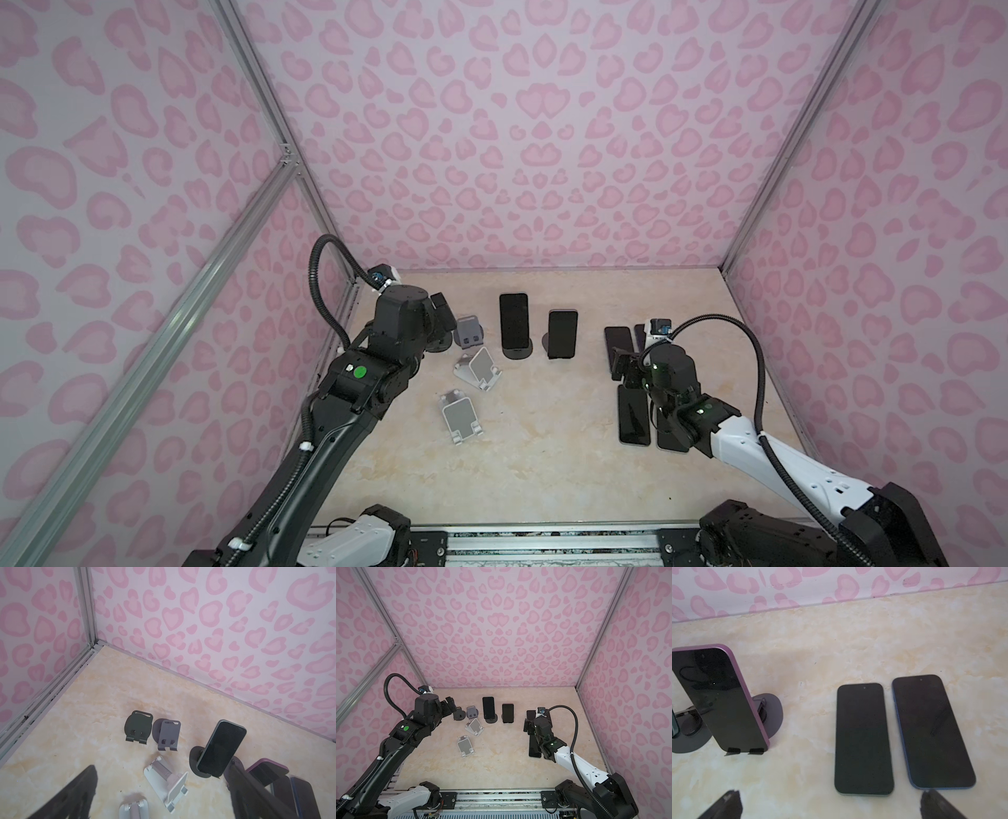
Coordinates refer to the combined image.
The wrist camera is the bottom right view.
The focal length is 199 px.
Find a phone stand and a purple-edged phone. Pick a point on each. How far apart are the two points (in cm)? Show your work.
Phone stand: at (772, 710), depth ≈ 31.8 cm
Purple-edged phone: at (719, 697), depth ≈ 22.3 cm
Difference across the image ≈ 4.0 cm
Depth difference = 31.8 − 22.3 = 9.5 cm
Straight-line distance = √(difference across the image² + depth difference²) = √(4.0² + 9.5²) = 10.3 cm
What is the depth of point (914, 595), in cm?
42.8
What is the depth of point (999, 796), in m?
0.214
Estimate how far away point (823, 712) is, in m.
0.303
